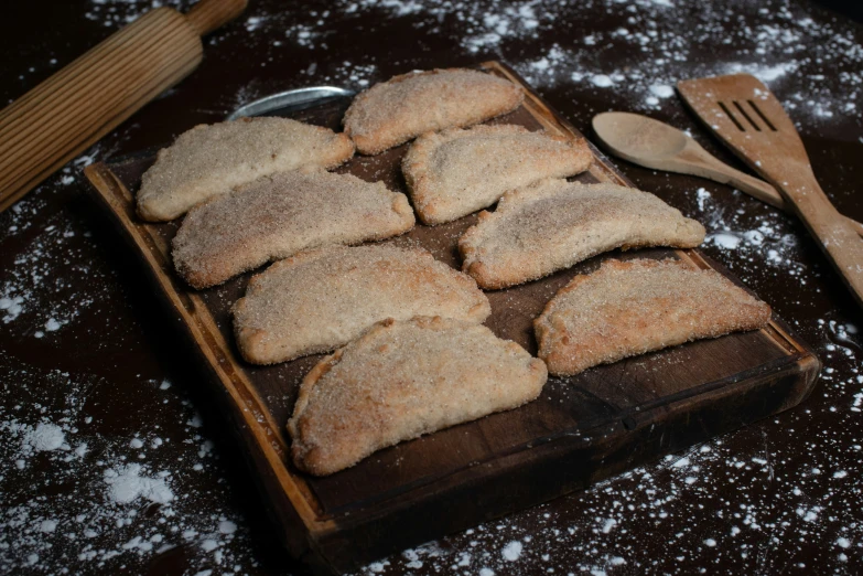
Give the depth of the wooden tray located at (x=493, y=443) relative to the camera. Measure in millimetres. Somewhere near 593 mm.
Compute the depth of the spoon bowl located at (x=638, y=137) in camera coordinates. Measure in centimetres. Its depth is about 82.2 cm.
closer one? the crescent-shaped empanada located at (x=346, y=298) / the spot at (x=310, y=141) It looks like the crescent-shaped empanada located at (x=346, y=298) is nearer.
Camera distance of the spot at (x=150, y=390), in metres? It's about 0.665 m away.
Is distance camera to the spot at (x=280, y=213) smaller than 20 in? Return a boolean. False
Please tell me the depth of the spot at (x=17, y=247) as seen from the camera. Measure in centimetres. The depth is 76.0 cm.
